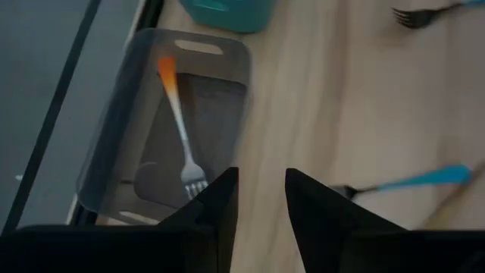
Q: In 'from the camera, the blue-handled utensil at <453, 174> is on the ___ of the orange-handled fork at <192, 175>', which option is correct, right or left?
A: right
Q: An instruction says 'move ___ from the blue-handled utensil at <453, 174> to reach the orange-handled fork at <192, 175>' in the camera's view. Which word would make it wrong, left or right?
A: right
